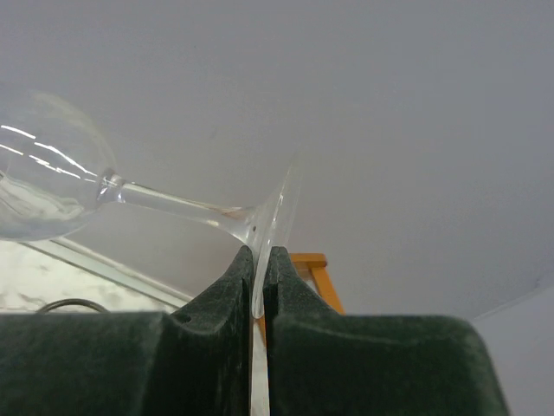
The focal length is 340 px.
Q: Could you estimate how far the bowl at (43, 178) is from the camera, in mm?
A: In camera coordinates, the bowl at (43, 178) has a depth of 125 millimetres.
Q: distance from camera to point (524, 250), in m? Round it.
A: The camera is separated from point (524, 250) by 0.48 metres.
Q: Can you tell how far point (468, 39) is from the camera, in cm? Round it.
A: The camera sees point (468, 39) at a depth of 32 centimetres.
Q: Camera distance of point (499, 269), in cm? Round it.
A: Point (499, 269) lies at roughly 51 centimetres from the camera.
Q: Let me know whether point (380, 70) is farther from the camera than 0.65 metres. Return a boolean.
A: False
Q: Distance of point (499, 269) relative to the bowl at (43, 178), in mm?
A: Measured point to point, the bowl at (43, 178) and point (499, 269) are 579 millimetres apart.
